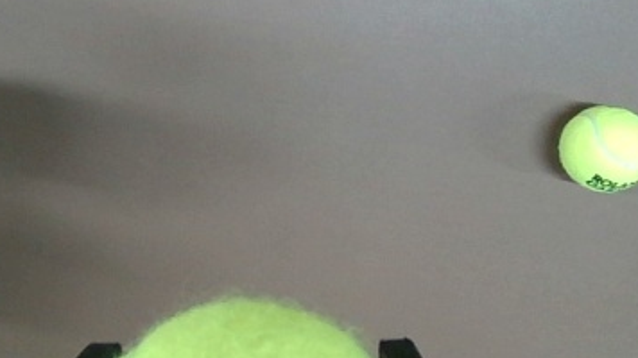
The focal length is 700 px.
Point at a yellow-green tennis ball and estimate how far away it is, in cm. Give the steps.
Location: (608, 149)
Endpoints: (607, 106), (607, 192)
Size in the image = 192 − 106 = 86 px
Actual size ≈ 6.5 cm
Distance = focal length × actual size / size in the image = 700 × 6.5 / 86 = 52.9 cm
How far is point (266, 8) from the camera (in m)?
0.551
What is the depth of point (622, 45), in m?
0.551
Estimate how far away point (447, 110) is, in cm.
56.4
